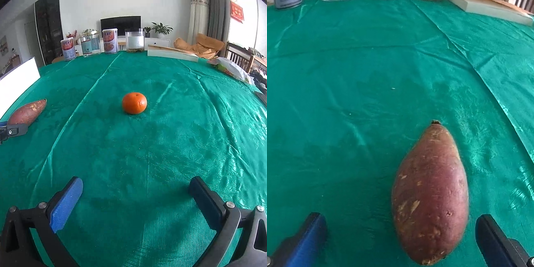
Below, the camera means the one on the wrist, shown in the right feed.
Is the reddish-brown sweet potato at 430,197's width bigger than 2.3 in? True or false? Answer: false
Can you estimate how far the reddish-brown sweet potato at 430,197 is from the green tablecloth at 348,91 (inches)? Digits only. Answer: 5.4
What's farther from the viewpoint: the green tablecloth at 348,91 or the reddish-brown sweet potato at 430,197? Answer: green tablecloth
